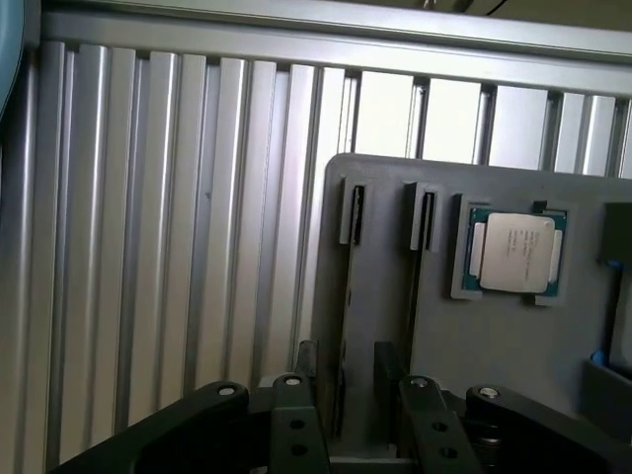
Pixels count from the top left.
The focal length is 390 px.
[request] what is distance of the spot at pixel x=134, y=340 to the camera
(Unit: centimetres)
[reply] 23.0
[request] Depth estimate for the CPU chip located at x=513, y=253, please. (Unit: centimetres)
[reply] 20.8
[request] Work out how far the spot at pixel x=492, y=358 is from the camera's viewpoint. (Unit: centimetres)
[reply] 22.6
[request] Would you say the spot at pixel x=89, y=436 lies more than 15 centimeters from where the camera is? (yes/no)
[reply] yes
